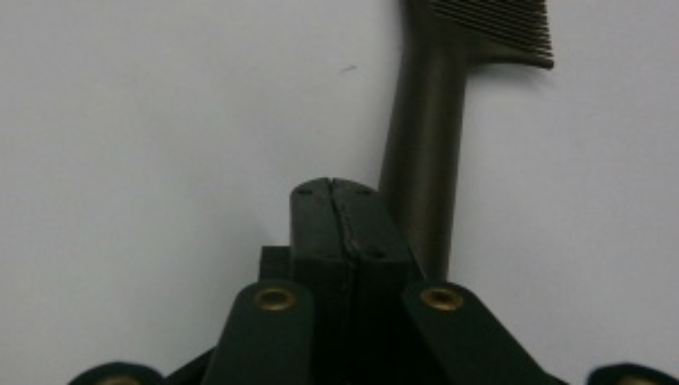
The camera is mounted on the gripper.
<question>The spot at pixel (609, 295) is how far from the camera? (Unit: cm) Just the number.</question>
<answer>13.5</answer>
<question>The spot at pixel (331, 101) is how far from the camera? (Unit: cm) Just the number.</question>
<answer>14.8</answer>
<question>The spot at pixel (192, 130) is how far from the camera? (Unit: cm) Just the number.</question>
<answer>13.8</answer>
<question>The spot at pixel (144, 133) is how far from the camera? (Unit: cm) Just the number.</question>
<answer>13.5</answer>
